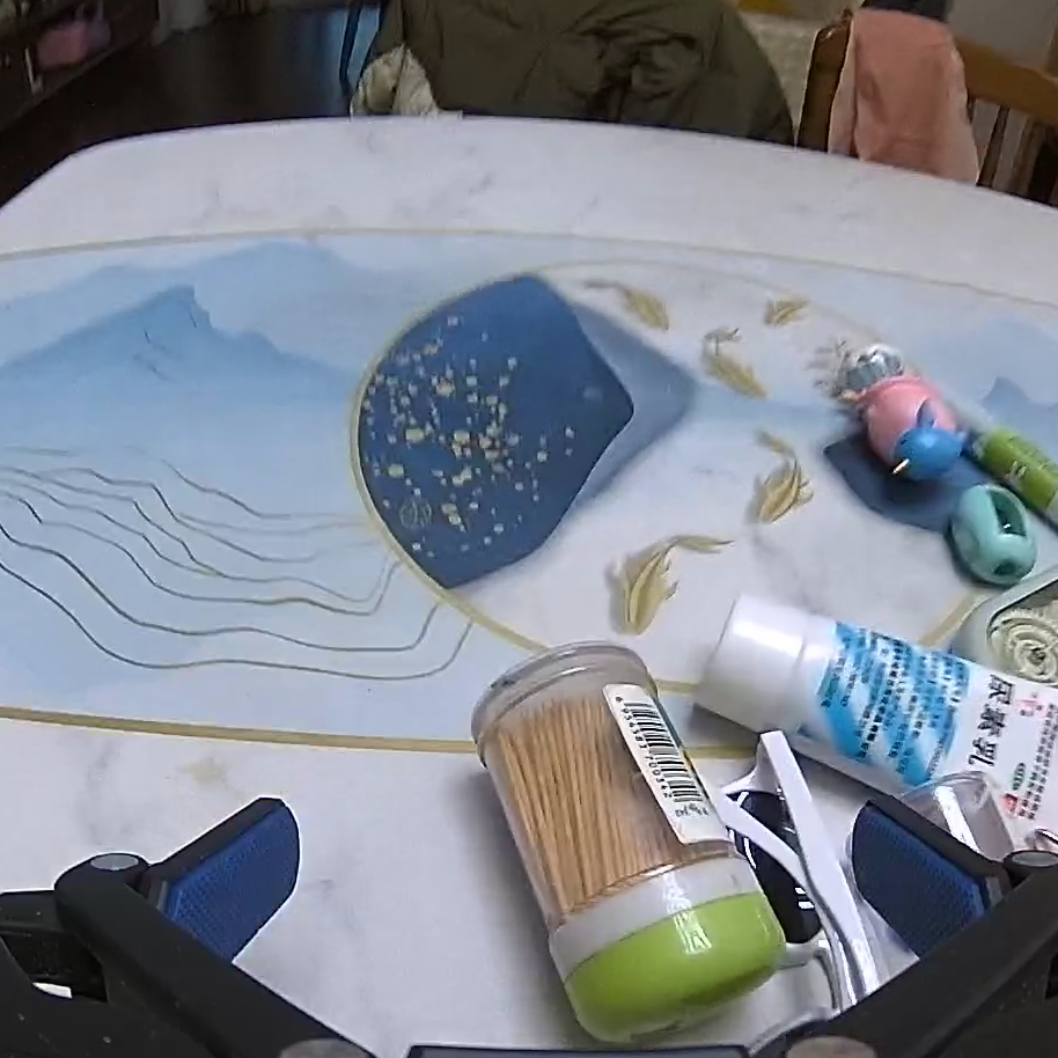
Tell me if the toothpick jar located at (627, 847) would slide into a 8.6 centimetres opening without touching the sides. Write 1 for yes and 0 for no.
1
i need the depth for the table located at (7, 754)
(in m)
0.207 metres
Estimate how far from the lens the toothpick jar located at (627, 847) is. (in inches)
6.5 inches
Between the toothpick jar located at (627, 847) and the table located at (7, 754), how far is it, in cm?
17.8 centimetres
